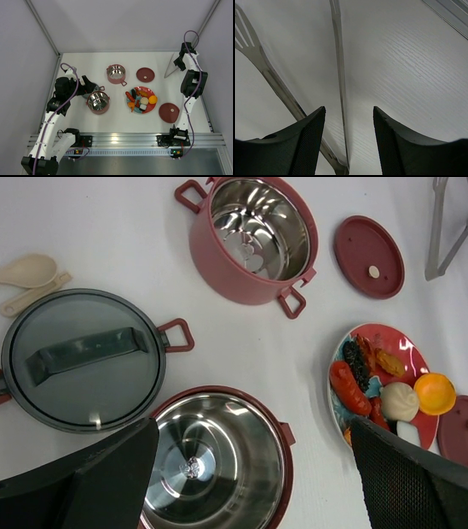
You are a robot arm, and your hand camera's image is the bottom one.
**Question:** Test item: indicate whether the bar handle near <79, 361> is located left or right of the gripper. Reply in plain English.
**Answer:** Aligning the TCP with the bar handle near <79, 361> requires a shift to the left.

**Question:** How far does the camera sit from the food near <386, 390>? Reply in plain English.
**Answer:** As far as I can tell, the food near <386, 390> is 18.6 in from the camera.

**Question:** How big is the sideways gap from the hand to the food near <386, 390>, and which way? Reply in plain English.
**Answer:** To be in line with the food near <386, 390>, the fingertips should slide 7.6 in right.

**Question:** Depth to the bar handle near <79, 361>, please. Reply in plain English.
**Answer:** Along the camera's viewing axis, the bar handle near <79, 361> is 11.3 in out.

